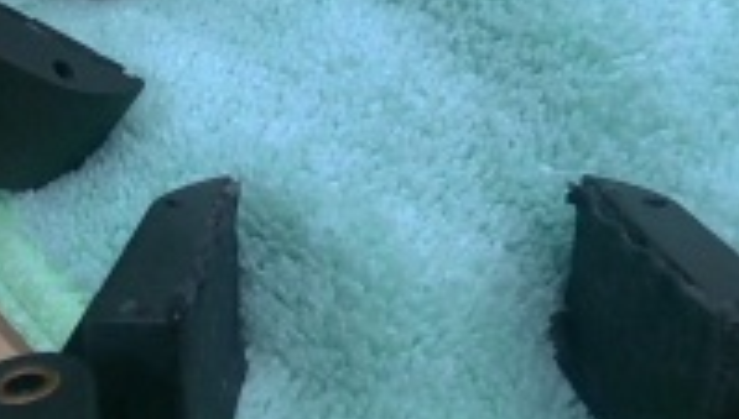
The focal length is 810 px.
Can you tell how far point [258, 346] is from the camera? Roughly is fine.
94 mm.
Can you tell how far point [714, 406] is from the camera? Roughly is fine.
69 mm.
Can you tell how far point [276, 357] is from the camera? Roughly is fine.
93 mm.
Can you tell how far point [157, 257] is from the camera? Roughly is fine.
76 mm.
